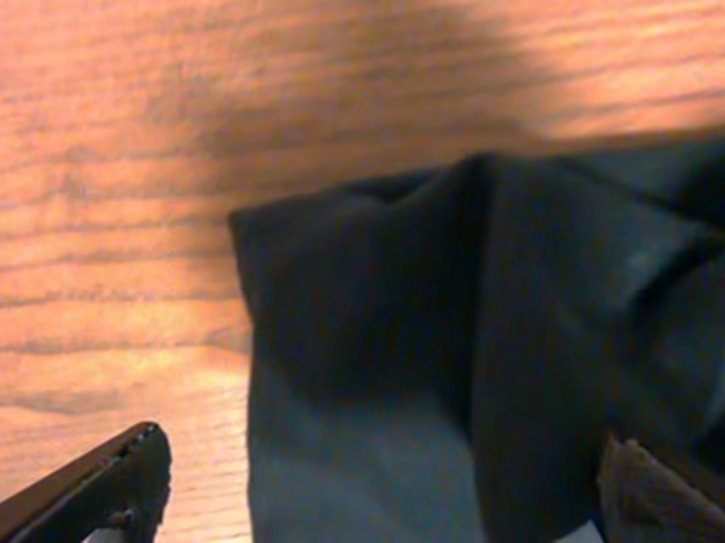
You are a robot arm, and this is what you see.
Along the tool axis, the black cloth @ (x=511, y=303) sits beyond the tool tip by 26 mm.
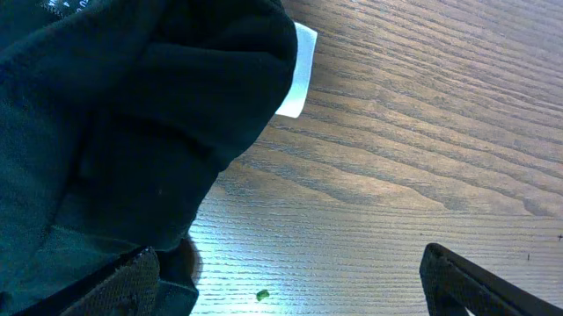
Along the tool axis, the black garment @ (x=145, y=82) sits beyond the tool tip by 49 mm.
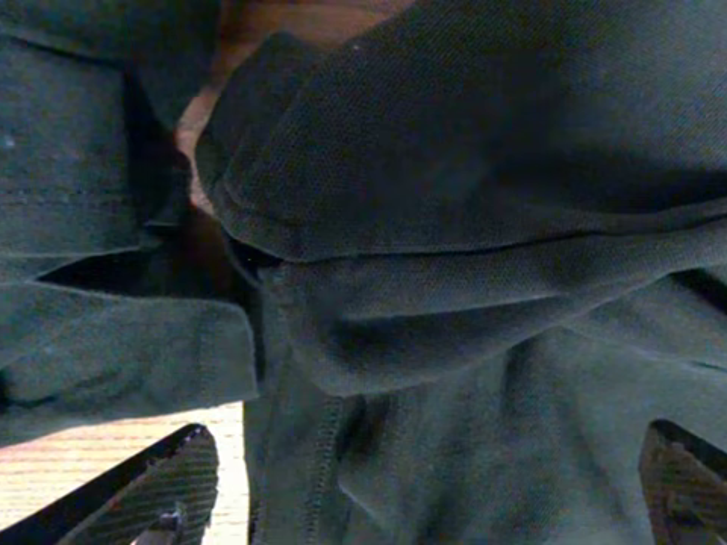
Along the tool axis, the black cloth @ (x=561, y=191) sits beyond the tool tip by 49 mm.
